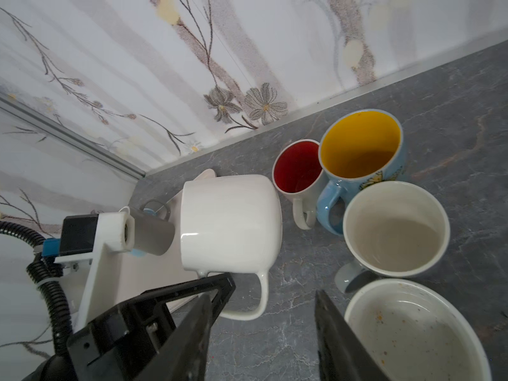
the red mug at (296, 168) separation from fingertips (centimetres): 27.0
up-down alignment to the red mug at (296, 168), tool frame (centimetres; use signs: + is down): 5.0
